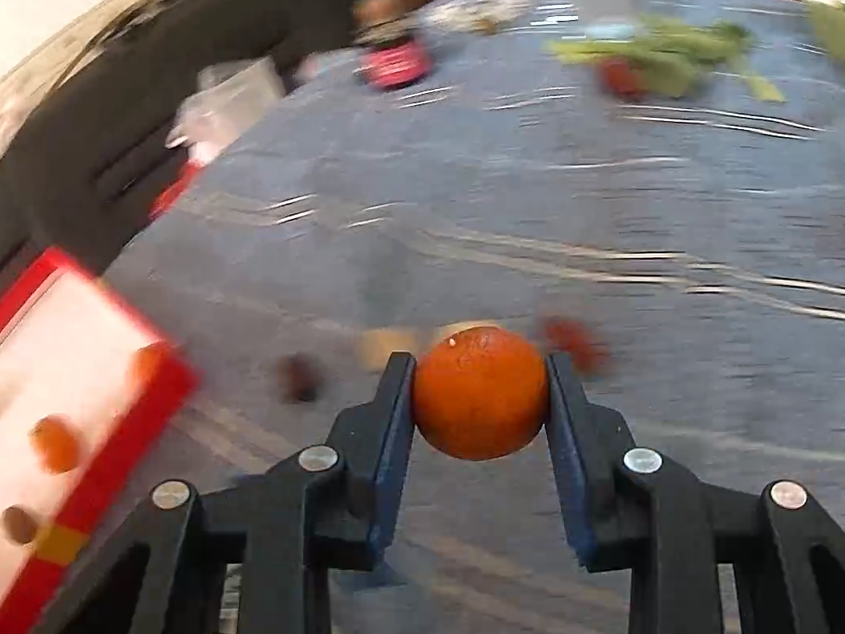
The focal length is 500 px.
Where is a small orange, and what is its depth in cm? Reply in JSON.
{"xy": [479, 393], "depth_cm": 10.1}
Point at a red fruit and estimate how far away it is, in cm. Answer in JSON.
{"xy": [617, 78], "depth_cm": 34.3}
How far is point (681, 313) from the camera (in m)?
0.210
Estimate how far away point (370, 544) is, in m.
0.064
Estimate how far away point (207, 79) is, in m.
0.812
